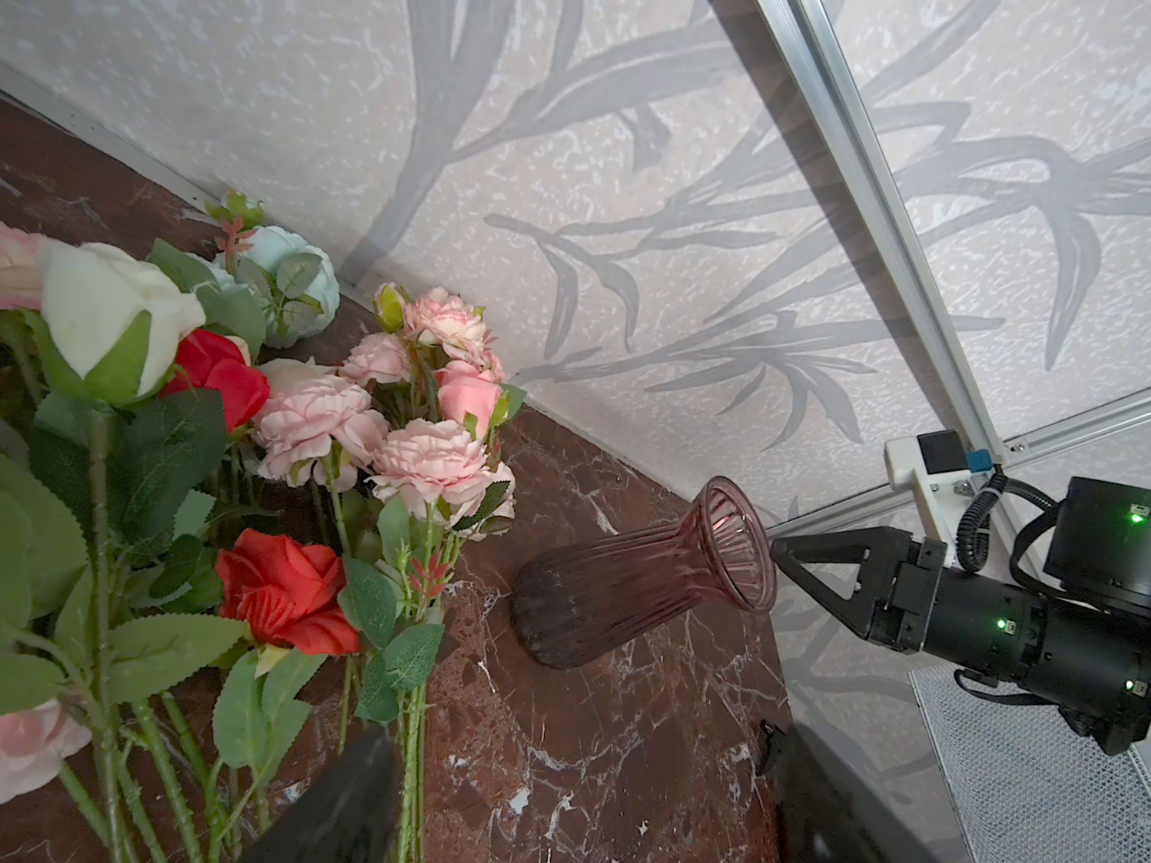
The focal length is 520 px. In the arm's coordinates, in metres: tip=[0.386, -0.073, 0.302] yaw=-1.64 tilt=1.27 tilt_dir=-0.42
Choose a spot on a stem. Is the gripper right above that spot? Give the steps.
Stem: at (140, 705)
Where the gripper would land: (152, 838)
Offset right in the picture ≈ -0.030 m
Offset up in the picture ≈ 0.045 m
Picture right, in the arm's axes = (cos(yaw), sin(yaw)) = (cos(-1.64), sin(-1.64)) = (-0.069, -0.998)
Picture up, in the arm's axes = (-sin(yaw), cos(yaw)) = (0.998, -0.069)
Move = offset right · picture right + offset up · picture up = -0.030 · (-0.069, -0.998) + 0.045 · (0.998, -0.069) = (0.047, 0.027) m
New position = tip + move = (0.386, -0.073) + (0.047, 0.027) = (0.433, -0.046) m
Distance to move = √(0.047² + 0.027²) = 0.054 m
Lined up (within 0.02 m)? 0.054 ≥ 0.02, so no
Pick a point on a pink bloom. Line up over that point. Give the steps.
Pink bloom: at (376, 360)
Where the gripper would land: (152, 838)
Offset right in the picture ≈ 0.006 m
Offset up in the picture ≈ 0.249 m
Picture right, in the arm's axes = (cos(yaw), sin(yaw)) = (cos(-1.64), sin(-1.64)) = (-0.069, -0.998)
Picture up, in the arm's axes = (-sin(yaw), cos(yaw)) = (0.998, -0.069)
Move = offset right · picture right + offset up · picture up = 0.006 · (-0.069, -0.998) + 0.249 · (0.998, -0.069) = (0.248, -0.023) m
New position = tip + move = (0.386, -0.073) + (0.248, -0.023) = (0.634, -0.096) m
Distance to move = √(0.248² + (-0.023)²) = 0.249 m
Lined up to begin with (within 0.02 m)? 0.249 ≥ 0.02, so no
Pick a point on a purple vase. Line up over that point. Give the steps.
Purple vase: at (591, 593)
Where the gripper would land: (152, 838)
Offset right in the picture ≈ 0.218 m
Offset up in the picture ≈ 0.156 m
Picture right, in the arm's axes = (cos(yaw), sin(yaw)) = (cos(-1.64), sin(-1.64)) = (-0.069, -0.998)
Picture up, in the arm's axes = (-sin(yaw), cos(yaw)) = (0.998, -0.069)
Move = offset right · picture right + offset up · picture up = 0.218 · (-0.069, -0.998) + 0.156 · (0.998, -0.069) = (0.141, -0.228) m
New position = tip + move = (0.386, -0.073) + (0.141, -0.228) = (0.527, -0.301) m
Distance to move = √(0.141² + (-0.228)²) = 0.268 m
Lined up to begin with (within 0.02 m)? 0.268 ≥ 0.02, so no
